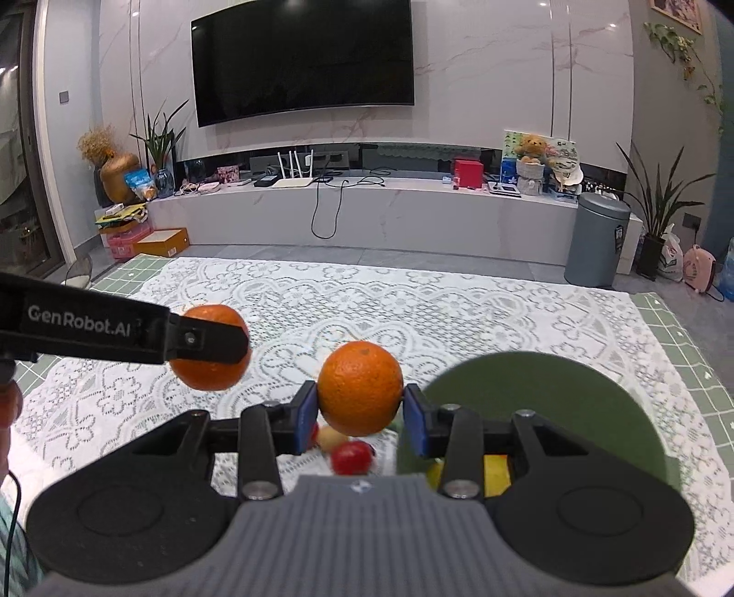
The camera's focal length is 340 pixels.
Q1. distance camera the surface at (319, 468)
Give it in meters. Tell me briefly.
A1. Close to 0.27 m.

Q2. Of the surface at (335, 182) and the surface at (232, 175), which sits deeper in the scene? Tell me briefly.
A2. The surface at (232, 175) sits farther back.

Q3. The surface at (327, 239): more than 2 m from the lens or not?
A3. No.

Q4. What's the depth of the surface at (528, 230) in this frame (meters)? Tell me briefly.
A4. 1.42 m from the camera.

